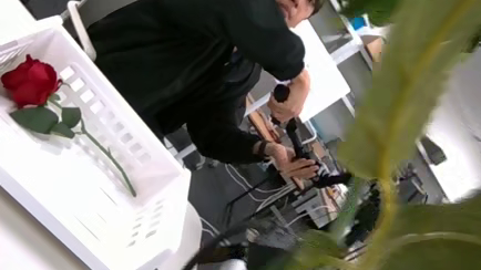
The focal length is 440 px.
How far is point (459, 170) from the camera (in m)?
5.76
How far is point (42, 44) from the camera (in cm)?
70.2
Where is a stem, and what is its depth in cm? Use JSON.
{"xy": [83, 131], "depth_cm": 77.0}
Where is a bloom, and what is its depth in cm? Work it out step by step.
Pixel: (32, 81)
Edges: (18, 66), (45, 100)
Size in the image = √((45 − 18)² + (100 − 66)²) = 43 px
True size ≈ 6.1 cm
Depth = focal length × true size / size in the image = 440 × 6.1 / 43 = 62.4 cm
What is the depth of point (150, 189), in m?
0.83
